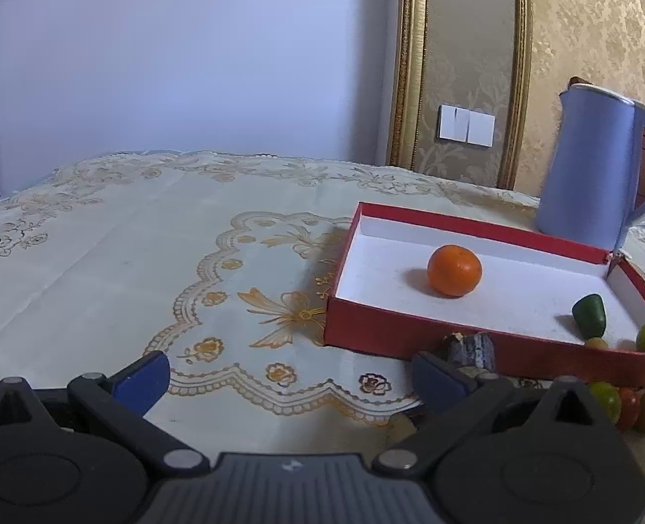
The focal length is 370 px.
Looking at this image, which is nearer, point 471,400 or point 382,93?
point 471,400

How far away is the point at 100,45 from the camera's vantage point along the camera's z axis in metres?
0.734

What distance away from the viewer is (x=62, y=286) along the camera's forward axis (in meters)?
0.240

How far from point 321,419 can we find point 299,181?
1.343 ft

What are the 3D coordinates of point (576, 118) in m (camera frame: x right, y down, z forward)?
(0.357, -0.197, 0.391)

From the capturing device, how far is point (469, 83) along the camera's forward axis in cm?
83.8

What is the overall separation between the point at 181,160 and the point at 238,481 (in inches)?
25.35

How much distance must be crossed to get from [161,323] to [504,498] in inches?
8.69

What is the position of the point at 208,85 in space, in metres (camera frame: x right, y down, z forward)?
(-0.288, -0.463, 0.845)

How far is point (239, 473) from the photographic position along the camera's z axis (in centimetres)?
5.7

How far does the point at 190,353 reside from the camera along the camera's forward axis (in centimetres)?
19.9

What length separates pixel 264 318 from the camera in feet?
0.776

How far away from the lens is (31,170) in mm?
840

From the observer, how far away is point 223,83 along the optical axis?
0.849 m

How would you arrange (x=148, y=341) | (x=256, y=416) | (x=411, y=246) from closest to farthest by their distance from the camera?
(x=256, y=416)
(x=148, y=341)
(x=411, y=246)

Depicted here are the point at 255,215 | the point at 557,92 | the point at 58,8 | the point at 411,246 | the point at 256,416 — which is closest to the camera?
the point at 256,416

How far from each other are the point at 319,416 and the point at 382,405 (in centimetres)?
3.5

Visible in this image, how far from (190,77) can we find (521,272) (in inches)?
34.72

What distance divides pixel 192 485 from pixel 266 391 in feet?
0.433

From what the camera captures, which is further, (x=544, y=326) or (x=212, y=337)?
(x=544, y=326)

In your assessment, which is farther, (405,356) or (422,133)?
(422,133)

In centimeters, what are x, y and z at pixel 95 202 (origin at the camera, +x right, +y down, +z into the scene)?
(-29.5, -7.9, 41.0)

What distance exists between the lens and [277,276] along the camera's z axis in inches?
11.28
